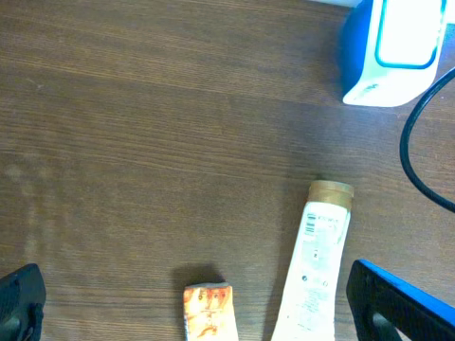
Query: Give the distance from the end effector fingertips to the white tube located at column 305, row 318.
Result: about 301 mm
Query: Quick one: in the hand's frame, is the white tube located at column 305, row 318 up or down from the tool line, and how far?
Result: 224 mm down
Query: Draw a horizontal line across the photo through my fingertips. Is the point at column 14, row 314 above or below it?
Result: below
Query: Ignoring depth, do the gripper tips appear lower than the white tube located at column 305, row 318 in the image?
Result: no
